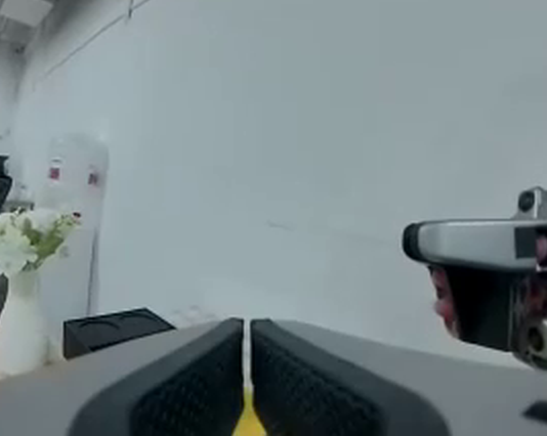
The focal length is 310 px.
What's the distance between pixel (271, 41) and pixel (37, 213) in cm? Use a full sentence. -> Measured in 3D, the distance from pixel (271, 41) to pixel (37, 213) is 83.3 cm.
Any idea how far pixel (123, 316) is from pixel (80, 177) in cm? Use a full sentence. -> A string stretched from pixel (123, 316) to pixel (80, 177) would measure 112.9 cm.
Depth difference? pixel (25, 107) vs. pixel (80, 177). (in cm) Use a full sentence. -> Measured from the camera, pixel (25, 107) sits behind pixel (80, 177) by 174.9 cm.
Compute the depth of pixel (357, 183) in camera coordinates. (in cm) Use a full sentence. -> Pixel (357, 183) lies at roughly 73.9 cm from the camera.
Tell me the distance from the viewpoint to pixel (271, 41). (in cm) Use a full sentence. -> Looking through the camera, pixel (271, 41) is about 89.3 cm away.
Could you check which is nearer to the camera, pixel (37, 213) or pixel (123, 316)? Use a full sentence. -> Between pixel (123, 316) and pixel (37, 213), the nearer to the camera turns out to be pixel (37, 213).
